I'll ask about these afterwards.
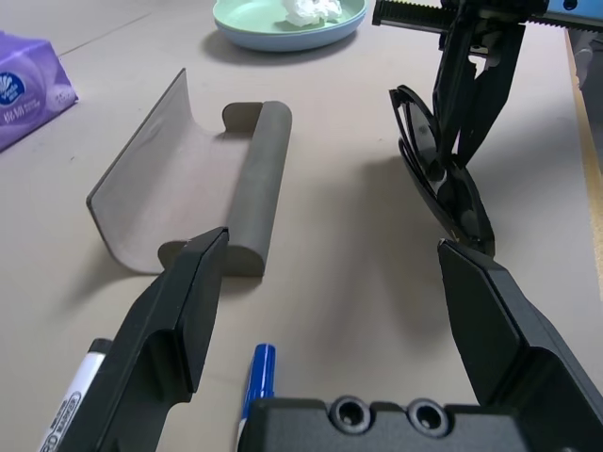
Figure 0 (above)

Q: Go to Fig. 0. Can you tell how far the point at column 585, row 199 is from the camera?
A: 9.4 in
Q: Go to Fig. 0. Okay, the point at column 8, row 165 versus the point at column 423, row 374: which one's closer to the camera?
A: the point at column 423, row 374
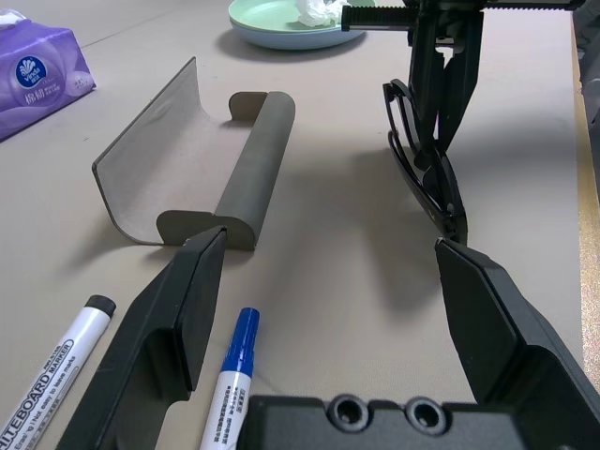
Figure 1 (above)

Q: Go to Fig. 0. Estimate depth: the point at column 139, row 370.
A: 2.8 in
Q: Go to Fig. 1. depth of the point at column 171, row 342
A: 3.1 in
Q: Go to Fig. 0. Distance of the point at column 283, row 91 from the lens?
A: 14.6 in
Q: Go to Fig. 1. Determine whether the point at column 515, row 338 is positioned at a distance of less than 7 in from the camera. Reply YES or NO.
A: YES
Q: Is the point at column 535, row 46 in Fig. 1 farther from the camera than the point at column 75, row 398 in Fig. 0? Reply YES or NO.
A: YES
